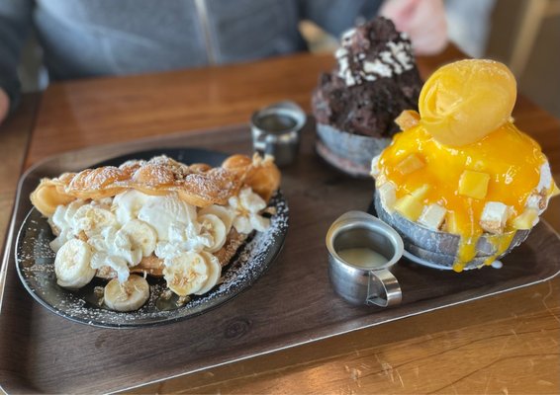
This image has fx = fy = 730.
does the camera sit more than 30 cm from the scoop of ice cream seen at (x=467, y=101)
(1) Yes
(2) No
(1) Yes
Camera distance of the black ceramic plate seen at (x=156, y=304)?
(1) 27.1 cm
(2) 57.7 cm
(2) 57.7 cm
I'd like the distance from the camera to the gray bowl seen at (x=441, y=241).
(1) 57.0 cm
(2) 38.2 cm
(1) 57.0 cm
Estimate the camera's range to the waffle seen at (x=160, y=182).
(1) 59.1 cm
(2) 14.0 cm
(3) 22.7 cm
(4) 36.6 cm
(1) 59.1 cm
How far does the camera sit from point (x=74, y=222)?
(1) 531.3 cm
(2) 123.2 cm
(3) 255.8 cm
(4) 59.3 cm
(4) 59.3 cm
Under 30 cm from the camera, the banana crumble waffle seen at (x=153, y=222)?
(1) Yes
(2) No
(2) No
